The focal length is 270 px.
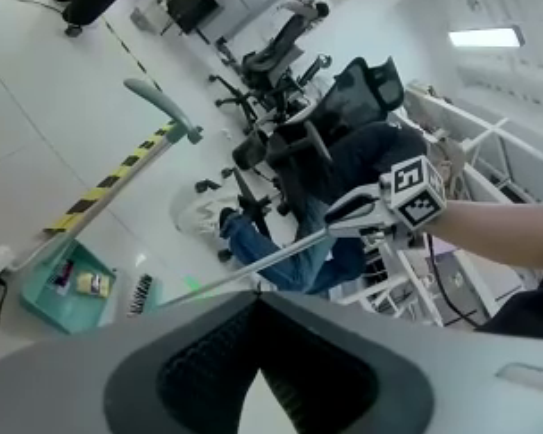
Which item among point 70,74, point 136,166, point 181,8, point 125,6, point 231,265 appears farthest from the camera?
point 181,8

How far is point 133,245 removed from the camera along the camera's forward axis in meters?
0.916

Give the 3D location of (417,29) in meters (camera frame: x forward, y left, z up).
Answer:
(2.910, -2.066, 2.462)

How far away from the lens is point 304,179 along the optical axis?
116.1 centimetres

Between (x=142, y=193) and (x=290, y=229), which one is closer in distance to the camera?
(x=142, y=193)

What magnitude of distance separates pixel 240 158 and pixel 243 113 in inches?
36.64

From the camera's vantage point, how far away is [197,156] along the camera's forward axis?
1.542 metres

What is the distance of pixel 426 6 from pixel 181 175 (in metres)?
3.918

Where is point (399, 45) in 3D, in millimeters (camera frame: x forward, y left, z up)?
(3044, -1802, 2257)

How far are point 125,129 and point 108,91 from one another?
23.2 centimetres

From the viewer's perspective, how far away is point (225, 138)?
199.9 cm

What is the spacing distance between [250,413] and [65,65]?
168.1 centimetres

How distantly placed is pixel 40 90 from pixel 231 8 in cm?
268.9

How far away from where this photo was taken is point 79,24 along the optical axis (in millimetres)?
997

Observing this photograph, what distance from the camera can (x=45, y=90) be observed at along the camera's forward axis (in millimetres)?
769

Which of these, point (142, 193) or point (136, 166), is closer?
point (136, 166)

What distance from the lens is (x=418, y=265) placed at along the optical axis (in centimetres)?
111.7

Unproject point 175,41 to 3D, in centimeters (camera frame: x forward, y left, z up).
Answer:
(203.5, 87.0, 157.9)

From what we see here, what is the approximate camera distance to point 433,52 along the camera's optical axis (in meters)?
3.091

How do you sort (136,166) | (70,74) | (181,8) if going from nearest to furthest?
(136,166) < (70,74) < (181,8)

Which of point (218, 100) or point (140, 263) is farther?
point (218, 100)

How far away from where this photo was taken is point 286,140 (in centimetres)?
128.8

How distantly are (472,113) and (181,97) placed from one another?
365.2 cm
